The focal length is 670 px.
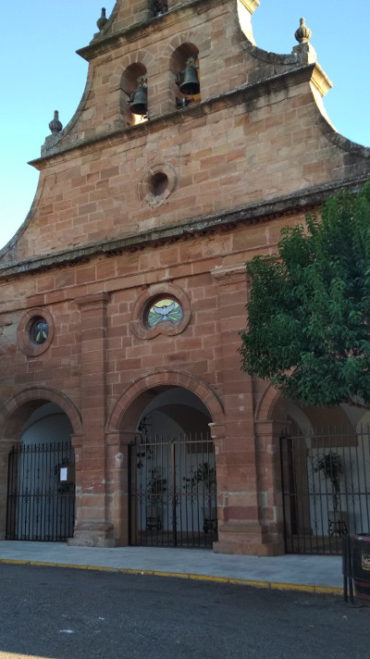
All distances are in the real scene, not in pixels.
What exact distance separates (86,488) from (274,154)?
314 inches

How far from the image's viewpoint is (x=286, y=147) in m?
13.4

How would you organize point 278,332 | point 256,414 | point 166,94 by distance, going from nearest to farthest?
point 278,332
point 256,414
point 166,94

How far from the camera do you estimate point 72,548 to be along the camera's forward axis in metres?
13.9

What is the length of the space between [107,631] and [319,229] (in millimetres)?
5591

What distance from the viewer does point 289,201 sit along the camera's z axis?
12.7 m

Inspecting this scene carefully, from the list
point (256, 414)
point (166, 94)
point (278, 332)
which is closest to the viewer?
point (278, 332)

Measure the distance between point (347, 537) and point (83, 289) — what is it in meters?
9.03

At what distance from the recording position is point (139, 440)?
48.5ft

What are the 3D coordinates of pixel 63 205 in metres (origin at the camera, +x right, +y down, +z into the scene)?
(-2.98, -3.02, 16.49)

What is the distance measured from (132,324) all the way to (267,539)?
532 cm

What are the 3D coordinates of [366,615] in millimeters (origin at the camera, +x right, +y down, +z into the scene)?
(2069, 3249, 7611)

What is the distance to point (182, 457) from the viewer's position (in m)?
20.2

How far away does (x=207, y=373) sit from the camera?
13.4m

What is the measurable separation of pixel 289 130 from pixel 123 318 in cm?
525

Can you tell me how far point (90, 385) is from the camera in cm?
1471

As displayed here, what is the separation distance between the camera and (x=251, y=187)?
538 inches

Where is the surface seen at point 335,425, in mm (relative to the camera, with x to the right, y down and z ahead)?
(3932, 2505, 17550)

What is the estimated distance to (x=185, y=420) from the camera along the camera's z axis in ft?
64.9

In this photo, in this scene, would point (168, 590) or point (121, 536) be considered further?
point (121, 536)

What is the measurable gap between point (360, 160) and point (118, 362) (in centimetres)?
644

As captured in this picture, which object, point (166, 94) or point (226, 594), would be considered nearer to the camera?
point (226, 594)

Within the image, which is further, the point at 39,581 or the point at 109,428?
the point at 109,428
